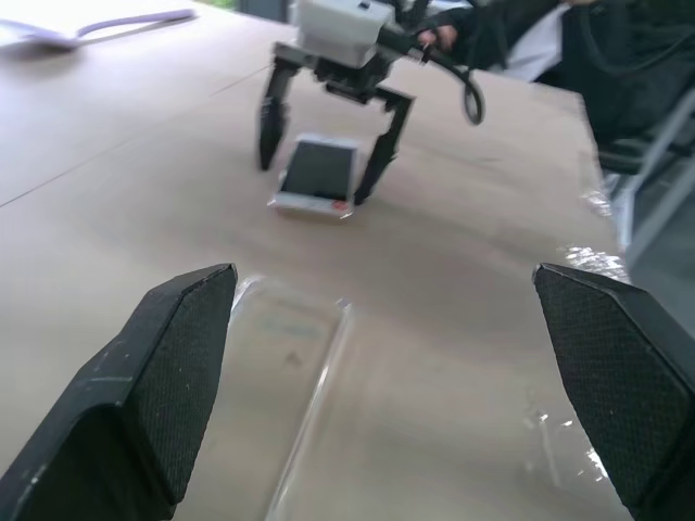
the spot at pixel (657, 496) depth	0.062 m
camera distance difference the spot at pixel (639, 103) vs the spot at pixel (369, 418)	0.651 m
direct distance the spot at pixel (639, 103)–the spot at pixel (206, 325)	1.014 m
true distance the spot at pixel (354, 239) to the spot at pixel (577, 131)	0.356 m
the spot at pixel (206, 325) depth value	0.081 m
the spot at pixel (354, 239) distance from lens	0.275 m
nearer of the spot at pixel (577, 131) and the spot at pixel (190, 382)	the spot at pixel (190, 382)
